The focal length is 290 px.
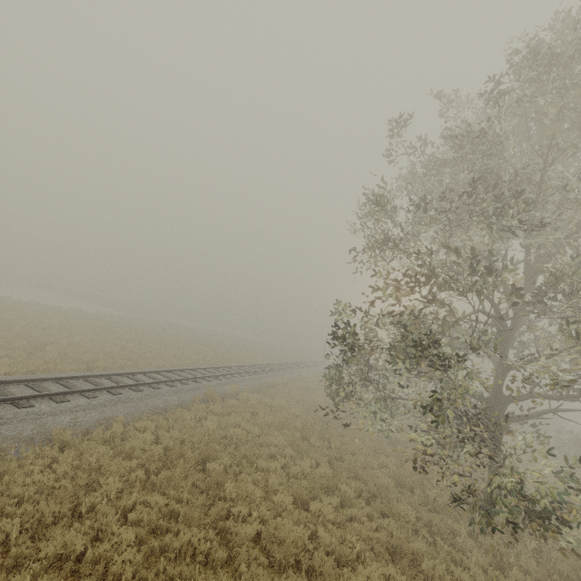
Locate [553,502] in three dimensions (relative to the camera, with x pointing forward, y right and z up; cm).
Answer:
(696, 629, -508)

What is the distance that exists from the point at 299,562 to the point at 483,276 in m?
8.40

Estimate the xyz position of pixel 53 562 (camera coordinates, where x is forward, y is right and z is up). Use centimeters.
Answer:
(519, -424, -486)

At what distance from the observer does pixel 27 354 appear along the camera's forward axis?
46.6 feet

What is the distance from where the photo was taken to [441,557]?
7586mm

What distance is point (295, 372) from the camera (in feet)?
104

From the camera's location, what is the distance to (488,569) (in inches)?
308

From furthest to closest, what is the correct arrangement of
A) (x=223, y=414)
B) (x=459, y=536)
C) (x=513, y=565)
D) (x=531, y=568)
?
1. (x=223, y=414)
2. (x=459, y=536)
3. (x=531, y=568)
4. (x=513, y=565)

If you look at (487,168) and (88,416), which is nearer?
(487,168)

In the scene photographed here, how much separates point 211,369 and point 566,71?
22.1 meters

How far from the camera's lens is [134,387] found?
13203 millimetres

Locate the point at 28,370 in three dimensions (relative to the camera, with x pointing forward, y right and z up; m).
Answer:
(12.85, -11.59, -3.55)

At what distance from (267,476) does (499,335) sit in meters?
9.89

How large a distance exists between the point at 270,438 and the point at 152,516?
624 centimetres

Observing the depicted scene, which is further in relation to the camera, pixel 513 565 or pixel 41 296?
pixel 41 296

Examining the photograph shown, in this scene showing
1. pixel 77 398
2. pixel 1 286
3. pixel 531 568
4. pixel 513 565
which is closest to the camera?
pixel 513 565

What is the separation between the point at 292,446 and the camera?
39.6ft

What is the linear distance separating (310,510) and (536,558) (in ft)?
24.1

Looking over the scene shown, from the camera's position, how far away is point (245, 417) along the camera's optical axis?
14.4m

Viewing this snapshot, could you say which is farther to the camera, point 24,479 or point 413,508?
point 413,508

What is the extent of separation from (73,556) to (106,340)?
2122cm

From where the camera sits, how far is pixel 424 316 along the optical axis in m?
8.03

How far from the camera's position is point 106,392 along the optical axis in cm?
1191
